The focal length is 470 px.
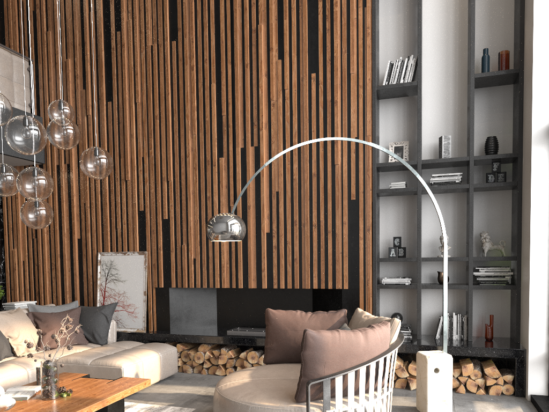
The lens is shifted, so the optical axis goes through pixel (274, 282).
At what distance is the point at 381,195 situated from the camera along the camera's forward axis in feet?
17.2

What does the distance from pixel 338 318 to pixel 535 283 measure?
1.85 metres

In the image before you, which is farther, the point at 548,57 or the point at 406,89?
the point at 406,89

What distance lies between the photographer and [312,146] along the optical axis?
16.8 ft

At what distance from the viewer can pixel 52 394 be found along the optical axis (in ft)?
11.1

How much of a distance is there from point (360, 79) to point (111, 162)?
2819 mm

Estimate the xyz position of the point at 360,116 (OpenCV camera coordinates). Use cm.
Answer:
(90, -175, 493)

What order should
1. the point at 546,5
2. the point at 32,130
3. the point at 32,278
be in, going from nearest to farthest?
the point at 32,130 < the point at 546,5 < the point at 32,278

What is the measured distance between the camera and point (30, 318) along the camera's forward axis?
5.29 metres

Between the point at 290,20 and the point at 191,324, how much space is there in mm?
3699

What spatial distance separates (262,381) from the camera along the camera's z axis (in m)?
3.57

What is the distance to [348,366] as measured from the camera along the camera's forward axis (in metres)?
3.10

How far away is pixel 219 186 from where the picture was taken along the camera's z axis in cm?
550

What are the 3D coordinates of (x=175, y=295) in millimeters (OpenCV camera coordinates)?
(-1236, 167, 5833)

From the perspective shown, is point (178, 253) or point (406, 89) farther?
point (178, 253)

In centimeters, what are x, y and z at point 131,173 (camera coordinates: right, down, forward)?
(-179, -136, 585)

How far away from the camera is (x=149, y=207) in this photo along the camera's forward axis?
5.80 m

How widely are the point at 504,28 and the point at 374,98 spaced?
59.5 inches

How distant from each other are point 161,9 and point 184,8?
1.02 feet

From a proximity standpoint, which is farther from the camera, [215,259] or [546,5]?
[215,259]

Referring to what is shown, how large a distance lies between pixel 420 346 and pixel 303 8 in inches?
149

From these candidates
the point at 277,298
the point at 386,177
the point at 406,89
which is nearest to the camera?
the point at 406,89

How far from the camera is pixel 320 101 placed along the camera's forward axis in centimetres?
505
